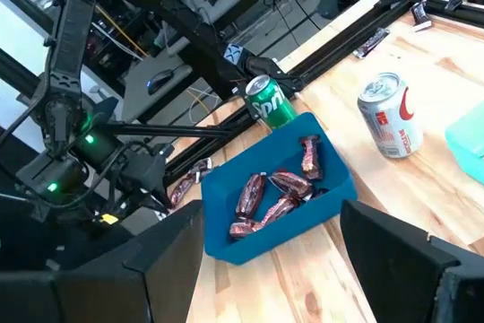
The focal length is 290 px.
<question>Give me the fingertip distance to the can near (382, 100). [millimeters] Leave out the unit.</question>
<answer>318</answer>
